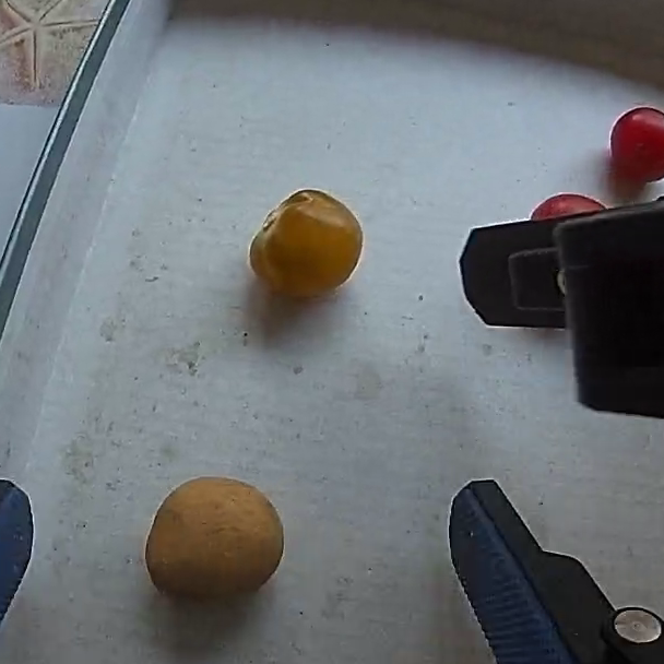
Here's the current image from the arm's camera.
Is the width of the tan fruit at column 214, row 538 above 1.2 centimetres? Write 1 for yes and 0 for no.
1

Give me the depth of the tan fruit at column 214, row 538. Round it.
about 11 centimetres

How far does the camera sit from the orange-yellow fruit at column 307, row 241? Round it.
about 14 centimetres

